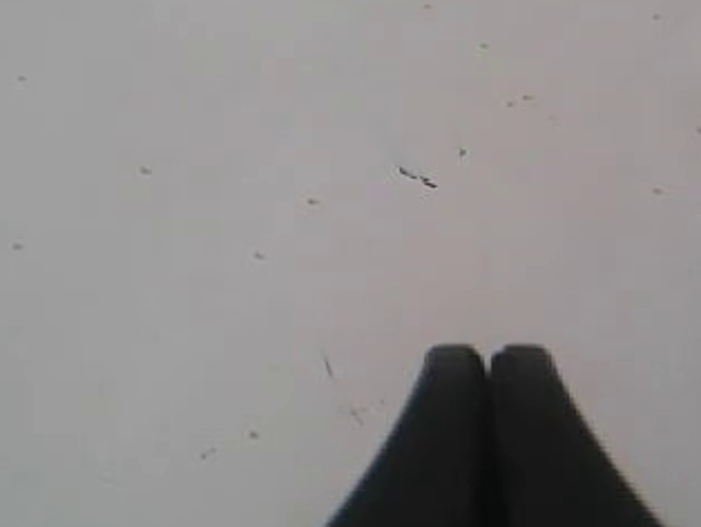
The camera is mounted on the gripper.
Who's closer to the camera, the point at column 472, row 490 or the point at column 309, row 166?
The point at column 472, row 490
Which is nearer to the camera, would you say: the point at column 7, row 414 or the point at column 293, row 25?
The point at column 7, row 414
Tell me how far into the scene the point at column 148, row 503 sits, measured from the camera. A rough figure will do.
0.27 m
Distance, the point at column 309, row 166 to the point at column 85, row 362? A rough figure will do.
0.09 m
Give the depth of the point at column 23, row 505 relative to the camera. A rough figure will do.
0.28 m
